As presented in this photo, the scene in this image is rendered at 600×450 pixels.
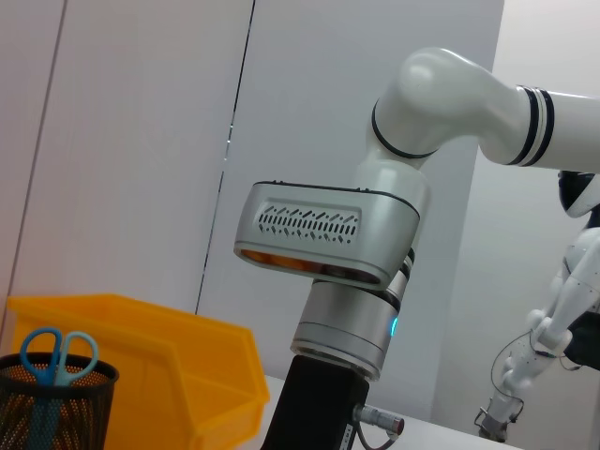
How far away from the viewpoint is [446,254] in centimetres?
87.4

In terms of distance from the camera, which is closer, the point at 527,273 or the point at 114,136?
the point at 114,136

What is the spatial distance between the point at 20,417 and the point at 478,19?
0.823 m

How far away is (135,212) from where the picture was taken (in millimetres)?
755

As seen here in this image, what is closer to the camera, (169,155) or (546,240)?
(169,155)

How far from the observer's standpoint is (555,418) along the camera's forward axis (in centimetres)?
235.4

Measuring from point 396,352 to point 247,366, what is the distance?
375 millimetres

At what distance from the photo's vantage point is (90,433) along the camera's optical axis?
0.379 meters

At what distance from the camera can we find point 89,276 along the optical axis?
0.692 metres

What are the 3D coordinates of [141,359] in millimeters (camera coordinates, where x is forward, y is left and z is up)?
(468, 124, -108)

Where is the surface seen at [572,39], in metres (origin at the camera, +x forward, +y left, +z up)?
(2.320, -1.120, 0.756)

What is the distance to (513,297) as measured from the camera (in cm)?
237.1

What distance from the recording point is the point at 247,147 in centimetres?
95.9

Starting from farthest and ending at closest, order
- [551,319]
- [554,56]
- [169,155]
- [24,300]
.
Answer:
[554,56], [551,319], [169,155], [24,300]

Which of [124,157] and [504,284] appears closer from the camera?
[124,157]

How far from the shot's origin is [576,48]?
2.317m

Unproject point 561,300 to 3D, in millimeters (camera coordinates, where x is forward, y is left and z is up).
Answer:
(1814, -840, -230)

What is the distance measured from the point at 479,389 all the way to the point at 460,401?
0.092 metres

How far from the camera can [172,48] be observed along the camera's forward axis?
2.540 ft

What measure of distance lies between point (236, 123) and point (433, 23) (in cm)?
35.2

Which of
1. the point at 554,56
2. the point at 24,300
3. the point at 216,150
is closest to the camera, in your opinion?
the point at 24,300

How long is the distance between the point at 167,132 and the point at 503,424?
65.91 inches

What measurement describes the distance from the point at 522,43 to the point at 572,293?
1.133 m
